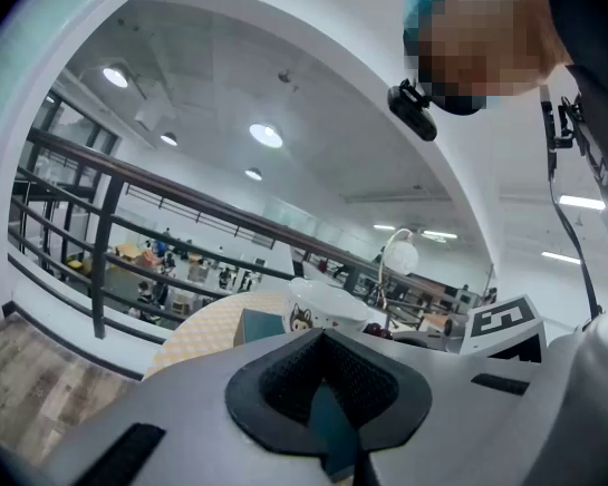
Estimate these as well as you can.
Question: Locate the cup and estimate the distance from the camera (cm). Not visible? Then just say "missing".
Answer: <320, 310>, 16.4 cm

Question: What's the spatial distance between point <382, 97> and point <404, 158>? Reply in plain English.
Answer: Around 238.3 cm, point to point.

